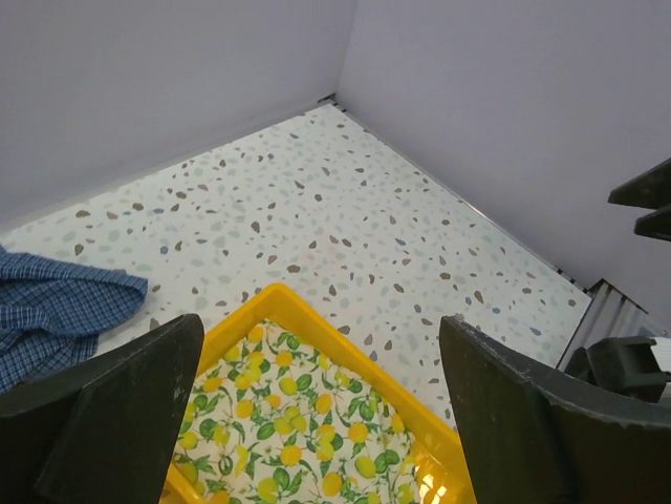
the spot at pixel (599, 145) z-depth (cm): 69.8
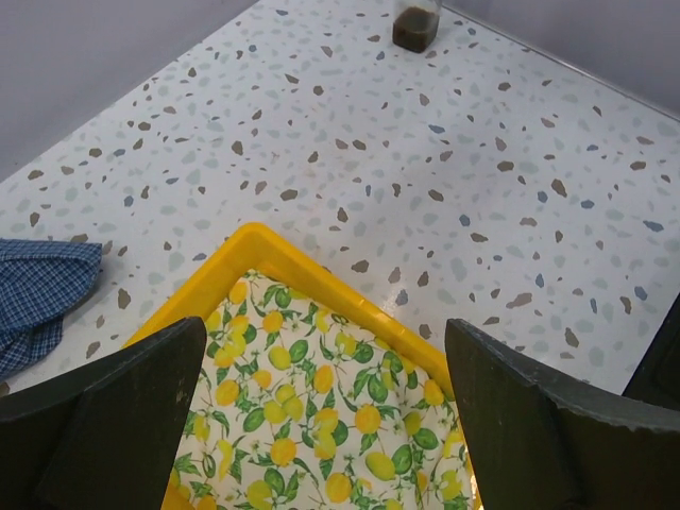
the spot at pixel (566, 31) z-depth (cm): 59.2
